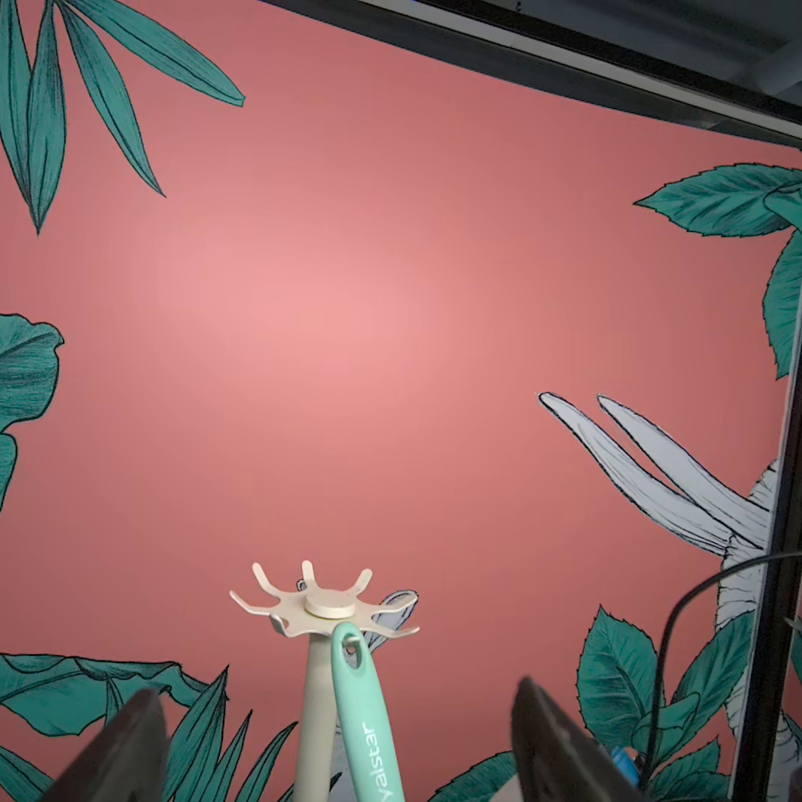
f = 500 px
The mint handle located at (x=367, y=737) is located 11.8 centimetres from the end effector's fingertips.
